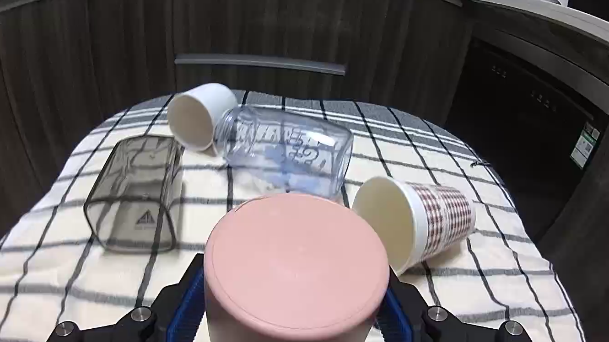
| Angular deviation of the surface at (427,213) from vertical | 55° |
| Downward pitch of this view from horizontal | 35° |
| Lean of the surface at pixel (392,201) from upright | 2° |
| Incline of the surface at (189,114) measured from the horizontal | 85° |
